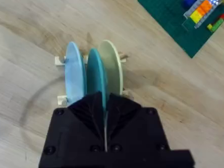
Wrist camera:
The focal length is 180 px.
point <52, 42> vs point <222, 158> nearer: point <52, 42>
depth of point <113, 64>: 244 millimeters
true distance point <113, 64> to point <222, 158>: 349 millimeters
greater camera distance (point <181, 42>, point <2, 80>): point <181, 42>
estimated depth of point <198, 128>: 397 millimeters
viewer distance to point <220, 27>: 399 millimeters
